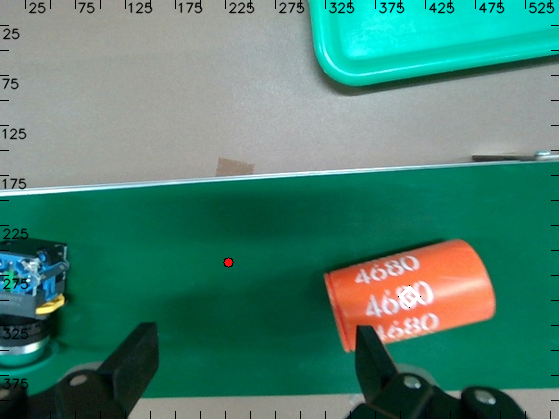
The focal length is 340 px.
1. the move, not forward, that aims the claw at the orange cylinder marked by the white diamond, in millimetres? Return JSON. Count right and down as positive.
{"right_mm": 79, "down_mm": -13}
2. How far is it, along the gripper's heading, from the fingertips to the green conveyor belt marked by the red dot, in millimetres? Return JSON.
{"answer_mm": 49}
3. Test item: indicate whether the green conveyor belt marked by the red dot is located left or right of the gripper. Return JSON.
{"answer": "left"}
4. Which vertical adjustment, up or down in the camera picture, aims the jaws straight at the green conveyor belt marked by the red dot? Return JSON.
{"answer": "up"}
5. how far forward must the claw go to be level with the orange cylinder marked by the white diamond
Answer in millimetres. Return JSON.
{"answer_mm": 15}
